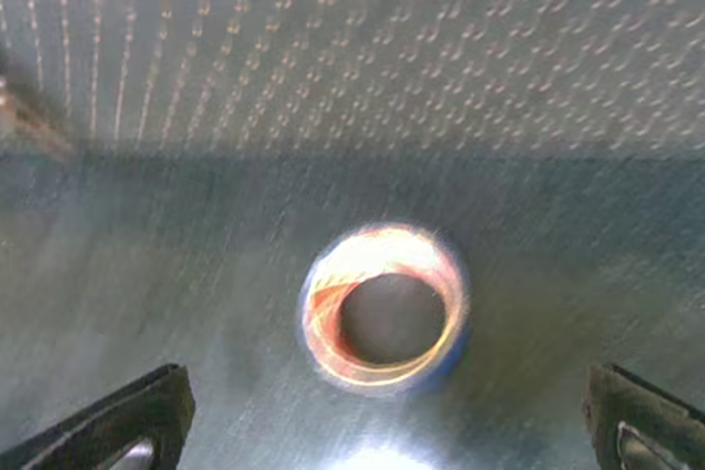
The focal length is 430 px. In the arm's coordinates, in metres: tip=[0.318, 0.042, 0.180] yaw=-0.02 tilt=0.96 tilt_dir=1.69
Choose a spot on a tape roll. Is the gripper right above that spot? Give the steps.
Tape roll: pixel (387, 310)
Spot straight below the gripper: (447, 418)
Gap right in the picture ≈ -0.037 m
Gap up in the picture ≈ 0.067 m
Picture right, in the arm's axes = (cos(yaw), sin(yaw)) = (cos(-0.02), sin(-0.02)) = (1.000, -0.020)
Picture up, in the arm's axes = (-sin(yaw), cos(yaw)) = (0.020, 1.000)
Move = gap right × picture right + gap up × picture up = -0.037 × (1.000, -0.020) + 0.067 × (0.020, 1.000) = (-0.036, 0.068) m
Target = tip + move = (0.318, 0.042) + (-0.036, 0.068) = (0.282, 0.110) m
Length of the move = √((-0.036)² + 0.068²) = 0.077 m
Lined up (within 0.02 m)? 0.077 ≥ 0.02, so no
